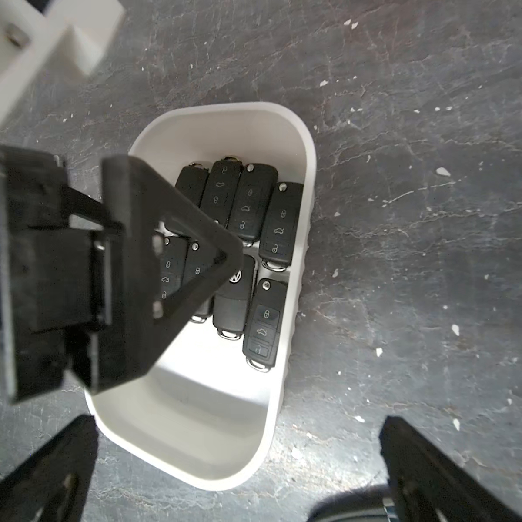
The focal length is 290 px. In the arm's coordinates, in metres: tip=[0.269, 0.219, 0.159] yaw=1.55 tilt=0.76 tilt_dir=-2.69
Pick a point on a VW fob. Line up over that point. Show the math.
VW fob: pixel (232, 303)
Spot straight below the gripper: (318, 367)
Offset right in the picture ≈ -0.065 m
Offset up in the picture ≈ 0.047 m
Picture right, in the arm's axes = (cos(yaw), sin(yaw)) = (cos(1.55), sin(1.55)) = (0.021, 1.000)
Picture up, in the arm's axes = (-sin(yaw), cos(yaw)) = (-1.000, 0.021)
Move = offset right · picture right + offset up · picture up = -0.065 · (0.021, 1.000) + 0.047 · (-1.000, 0.021) = (-0.048, -0.064) m
Target = tip + move = (0.269, 0.219) + (-0.048, -0.064) = (0.221, 0.155) m
Distance to move = √((-0.048)² + (-0.064)²) = 0.080 m
Lined up before moving (within 0.02 m)? 0.080 ≥ 0.02, so no
